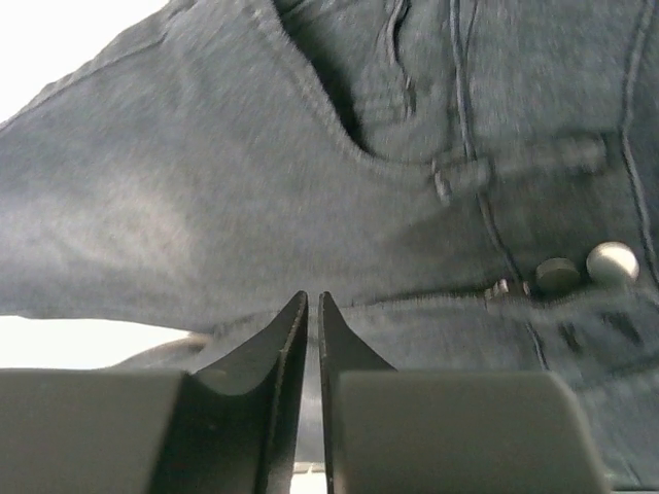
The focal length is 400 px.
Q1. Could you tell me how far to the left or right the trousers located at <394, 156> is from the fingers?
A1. That's 3.5 cm right.

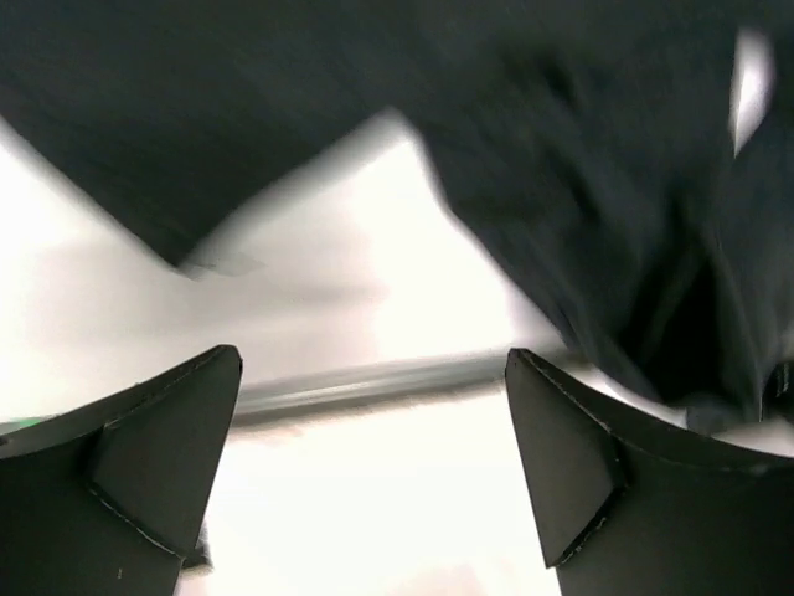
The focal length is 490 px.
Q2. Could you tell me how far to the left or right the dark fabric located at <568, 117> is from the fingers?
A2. That's 9.0 cm right.

